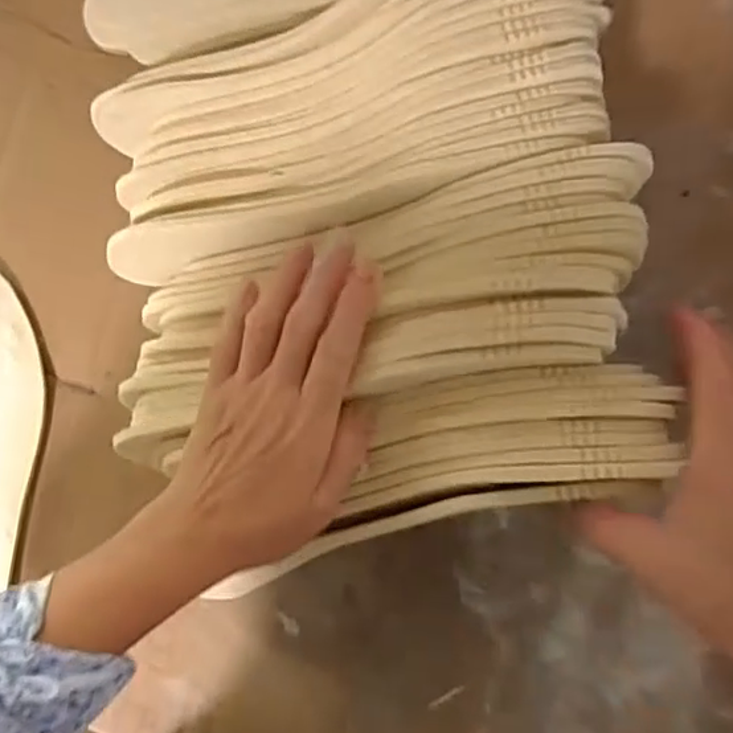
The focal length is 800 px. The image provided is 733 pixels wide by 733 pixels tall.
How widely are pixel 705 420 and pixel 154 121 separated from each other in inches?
12.22

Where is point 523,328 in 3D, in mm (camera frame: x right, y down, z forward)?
(68, -17, 359)

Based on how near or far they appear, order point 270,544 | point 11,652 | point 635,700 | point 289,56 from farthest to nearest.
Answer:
point 635,700
point 289,56
point 270,544
point 11,652

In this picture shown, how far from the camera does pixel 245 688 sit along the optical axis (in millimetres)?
466

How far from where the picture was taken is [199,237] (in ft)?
1.366

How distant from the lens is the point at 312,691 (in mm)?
463

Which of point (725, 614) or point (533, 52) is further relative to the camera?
point (533, 52)

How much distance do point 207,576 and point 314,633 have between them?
0.418 feet

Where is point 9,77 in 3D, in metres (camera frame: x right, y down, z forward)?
(-0.228, -0.185, 0.486)

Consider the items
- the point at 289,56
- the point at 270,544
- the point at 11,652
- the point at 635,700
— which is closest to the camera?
the point at 11,652

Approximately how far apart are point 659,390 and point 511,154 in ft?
0.426

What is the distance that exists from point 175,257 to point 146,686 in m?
0.253

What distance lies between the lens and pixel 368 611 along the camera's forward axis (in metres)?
0.462

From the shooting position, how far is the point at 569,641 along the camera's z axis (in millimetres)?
455

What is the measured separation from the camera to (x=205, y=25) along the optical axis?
0.457 metres

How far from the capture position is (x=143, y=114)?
421 mm

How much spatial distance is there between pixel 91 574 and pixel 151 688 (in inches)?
5.94

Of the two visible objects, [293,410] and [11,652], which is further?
[293,410]

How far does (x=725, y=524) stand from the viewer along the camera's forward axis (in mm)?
339

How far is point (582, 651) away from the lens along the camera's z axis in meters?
0.455

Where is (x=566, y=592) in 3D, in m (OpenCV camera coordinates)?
(0.109, 0.124, 0.455)

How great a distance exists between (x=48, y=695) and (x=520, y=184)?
0.995 feet

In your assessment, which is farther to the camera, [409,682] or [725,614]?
[409,682]
